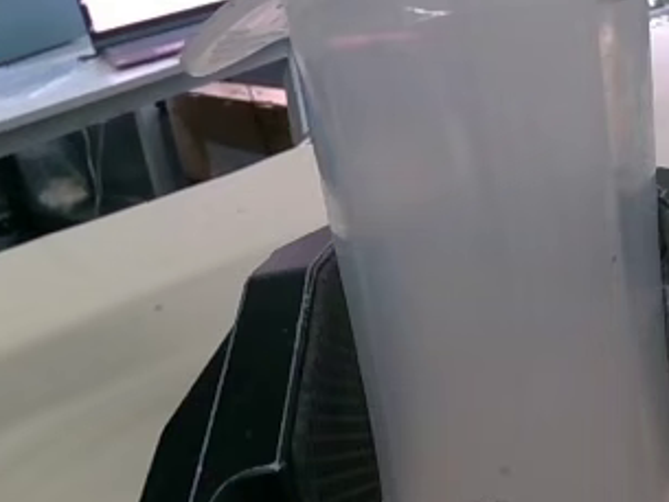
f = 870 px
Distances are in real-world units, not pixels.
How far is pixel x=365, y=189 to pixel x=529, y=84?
0.017 m
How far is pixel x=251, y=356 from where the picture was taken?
0.072 m
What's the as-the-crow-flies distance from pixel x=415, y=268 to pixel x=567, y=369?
0.017 m
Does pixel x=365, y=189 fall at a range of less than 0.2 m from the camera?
Yep
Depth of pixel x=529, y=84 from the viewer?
0.070 m
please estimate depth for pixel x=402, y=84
0.072 m
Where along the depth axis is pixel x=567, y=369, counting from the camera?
0.077 m
